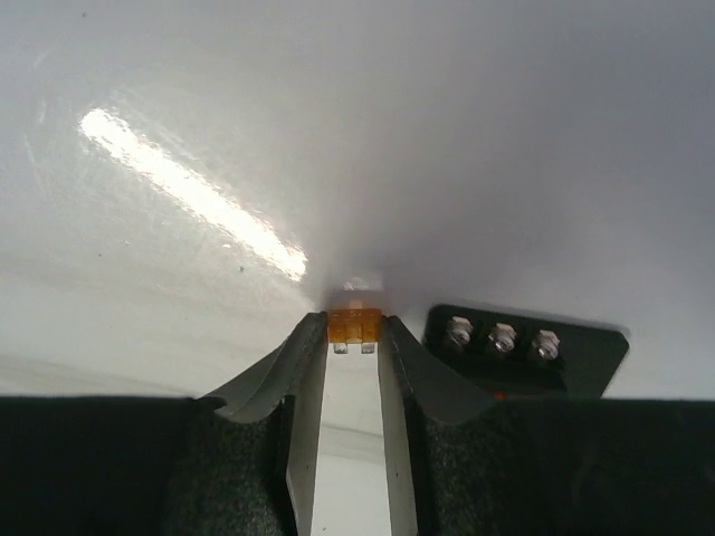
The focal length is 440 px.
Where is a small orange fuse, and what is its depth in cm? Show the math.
Location: (355, 324)
Opposite edges: (354, 307), (354, 343)
Span in pixels = 343 - 307 = 36 px
True span: about 1.2 cm
Depth = focal length * true span / span in pixels = 440 * 1.2 / 36 = 14.7 cm
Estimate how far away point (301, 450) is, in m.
0.068
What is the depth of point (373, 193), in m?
0.133
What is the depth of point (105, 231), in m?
0.144
